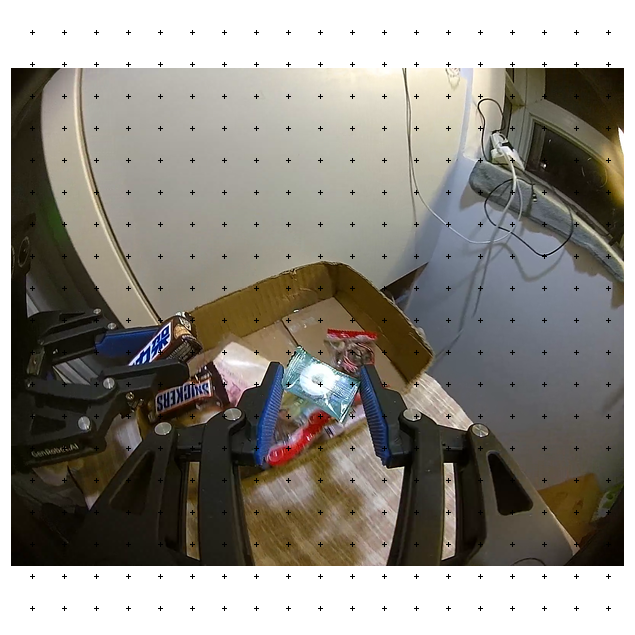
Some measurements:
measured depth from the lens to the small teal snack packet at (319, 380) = 11.8 cm.
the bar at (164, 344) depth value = 11.2 cm.
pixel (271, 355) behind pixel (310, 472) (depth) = 8.2 cm.
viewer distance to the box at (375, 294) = 24.4 cm.
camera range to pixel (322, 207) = 29.2 cm.
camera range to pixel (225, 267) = 26.4 cm.
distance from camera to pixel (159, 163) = 14.3 cm.
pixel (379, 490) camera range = 15.9 cm.
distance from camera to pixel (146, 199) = 15.5 cm.
